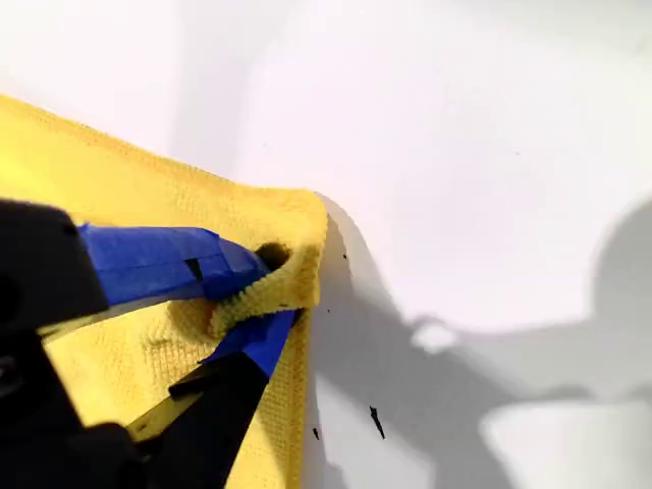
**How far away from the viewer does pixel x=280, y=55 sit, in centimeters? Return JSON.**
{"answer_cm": 10.6}

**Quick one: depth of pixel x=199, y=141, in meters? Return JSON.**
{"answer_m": 0.119}

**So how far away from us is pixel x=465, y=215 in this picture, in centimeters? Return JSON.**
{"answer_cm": 9.6}

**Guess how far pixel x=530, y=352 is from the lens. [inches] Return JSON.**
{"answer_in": 3.8}

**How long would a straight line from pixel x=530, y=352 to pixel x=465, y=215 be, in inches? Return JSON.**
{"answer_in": 1.3}

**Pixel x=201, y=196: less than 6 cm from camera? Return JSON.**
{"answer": false}

